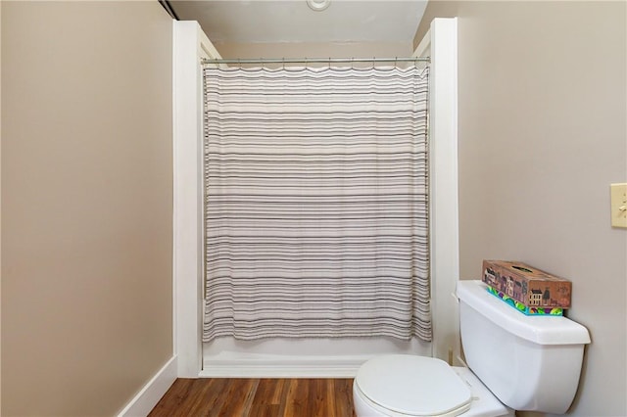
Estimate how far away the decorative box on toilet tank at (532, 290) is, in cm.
87.7
